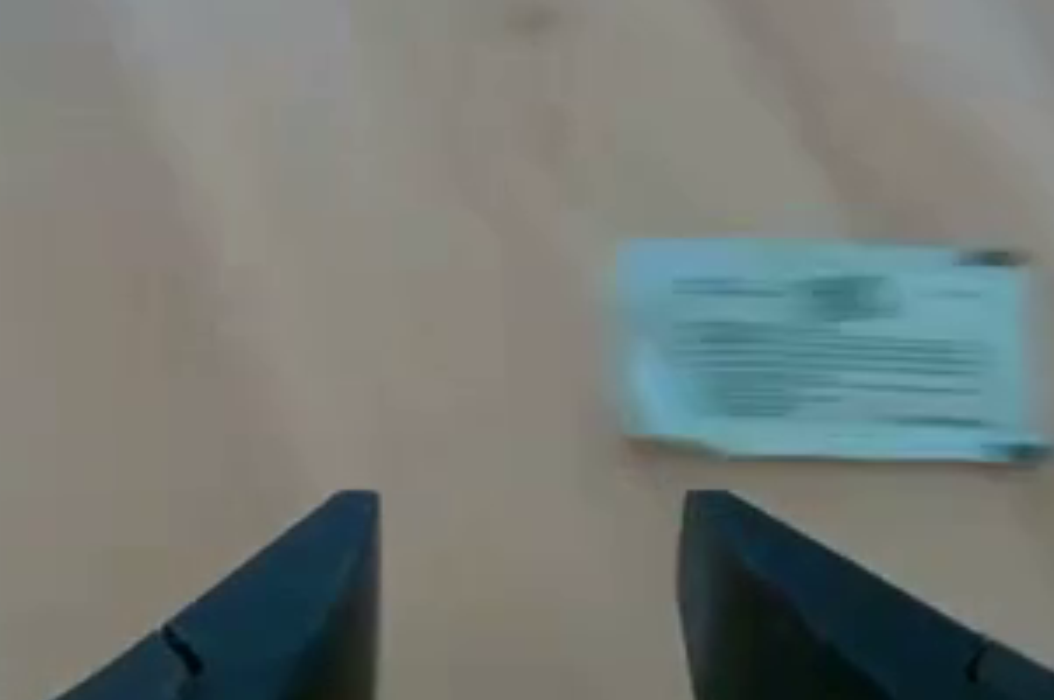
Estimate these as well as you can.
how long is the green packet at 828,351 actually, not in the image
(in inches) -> 2.6 in
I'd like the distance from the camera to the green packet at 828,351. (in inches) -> 6.8 in
